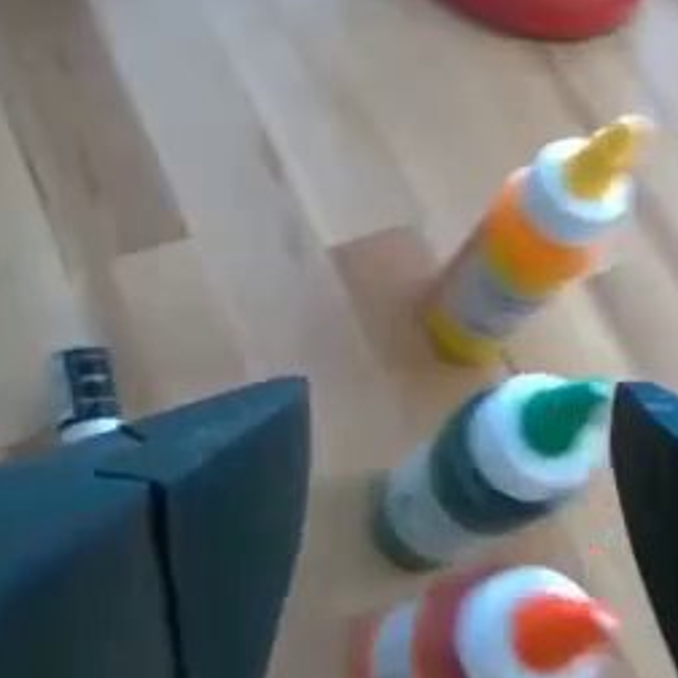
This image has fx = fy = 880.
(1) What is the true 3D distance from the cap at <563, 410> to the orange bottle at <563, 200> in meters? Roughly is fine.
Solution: Approximately 0.07 m.
